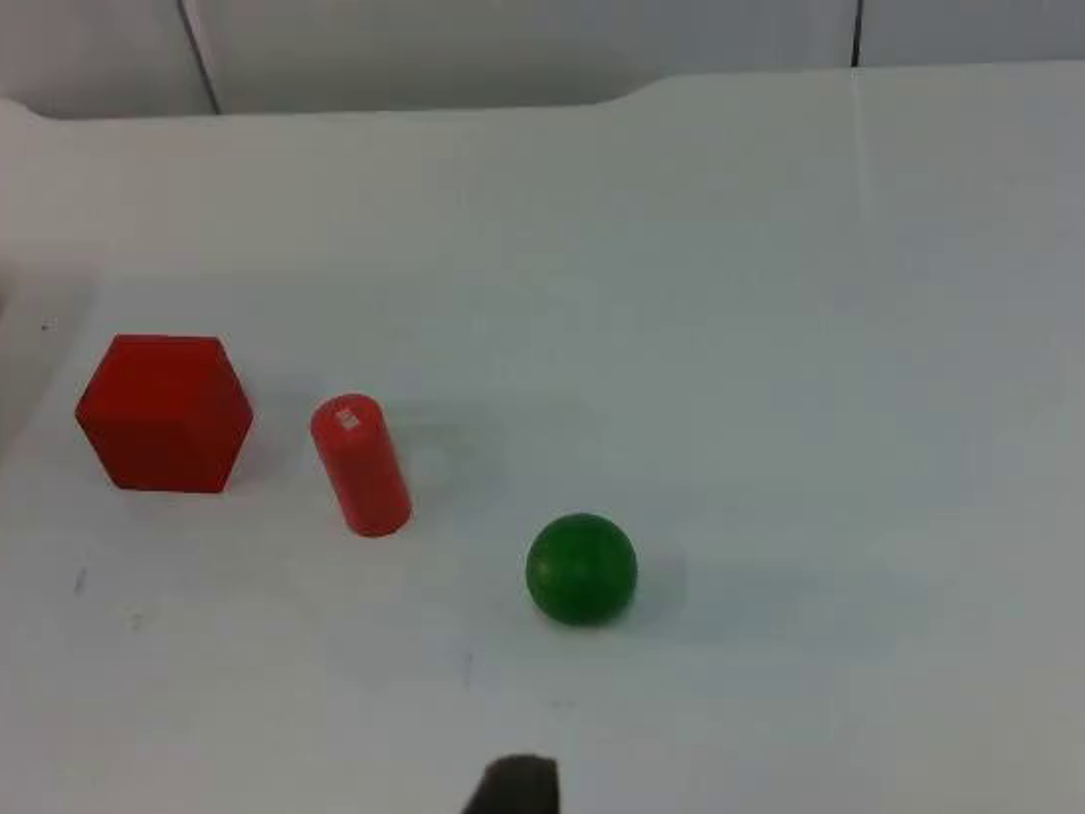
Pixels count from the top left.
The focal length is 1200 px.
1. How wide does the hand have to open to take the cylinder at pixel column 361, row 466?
30 millimeters.
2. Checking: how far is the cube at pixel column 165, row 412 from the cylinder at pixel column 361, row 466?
90 millimeters.
